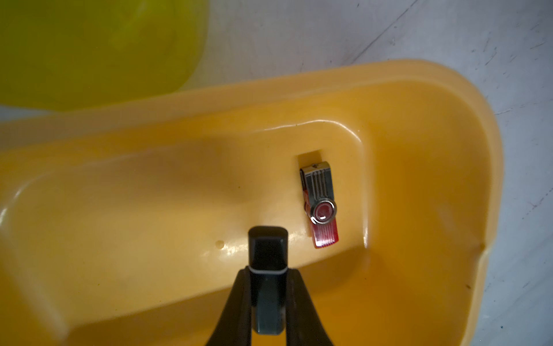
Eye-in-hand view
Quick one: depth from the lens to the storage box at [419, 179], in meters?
Roughly 0.107 meters from the viewpoint.

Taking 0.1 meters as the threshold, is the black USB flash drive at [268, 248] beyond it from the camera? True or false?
false

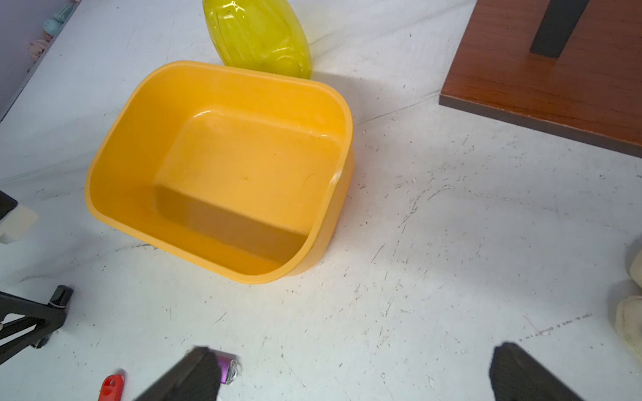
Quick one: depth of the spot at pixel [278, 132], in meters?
Roughly 0.335 meters from the viewpoint.

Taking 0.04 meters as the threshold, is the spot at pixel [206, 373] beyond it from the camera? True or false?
true

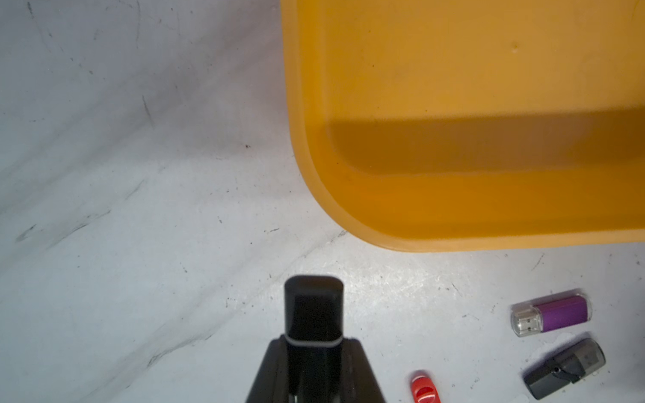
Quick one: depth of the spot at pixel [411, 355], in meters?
Roughly 0.205 meters from the viewpoint.

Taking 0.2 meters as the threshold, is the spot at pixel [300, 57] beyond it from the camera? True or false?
false

